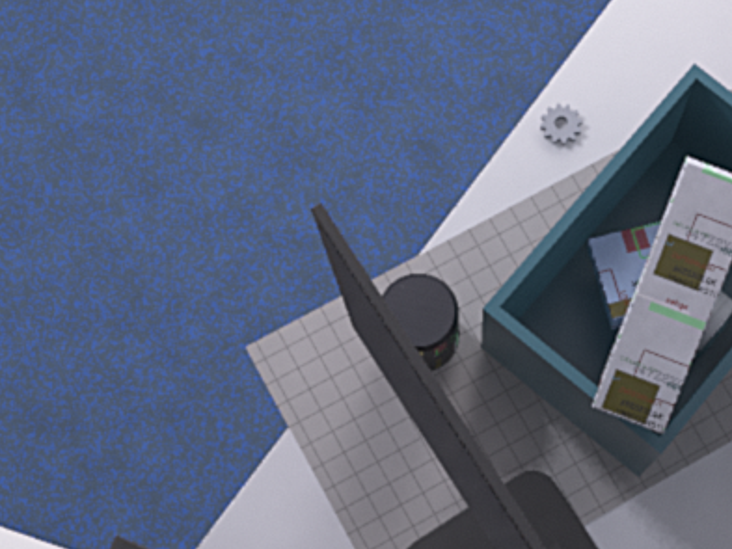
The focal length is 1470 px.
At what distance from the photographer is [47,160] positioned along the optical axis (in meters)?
2.392

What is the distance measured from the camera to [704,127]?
1.391 m

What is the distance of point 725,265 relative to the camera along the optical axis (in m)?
1.163

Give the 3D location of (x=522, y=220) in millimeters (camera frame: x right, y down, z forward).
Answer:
(157, -55, 1471)

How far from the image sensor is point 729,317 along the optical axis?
1365 millimetres

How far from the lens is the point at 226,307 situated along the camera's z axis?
2.312m

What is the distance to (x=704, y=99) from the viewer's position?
1341 millimetres

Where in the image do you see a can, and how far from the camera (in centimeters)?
(427, 315), 134.1 centimeters

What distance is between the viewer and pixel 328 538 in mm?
1406

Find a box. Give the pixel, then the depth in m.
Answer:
(675, 294), 1.174 m

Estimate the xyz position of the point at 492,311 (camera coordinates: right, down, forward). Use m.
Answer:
(0.110, 0.032, 1.276)

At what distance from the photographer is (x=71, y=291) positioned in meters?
2.335
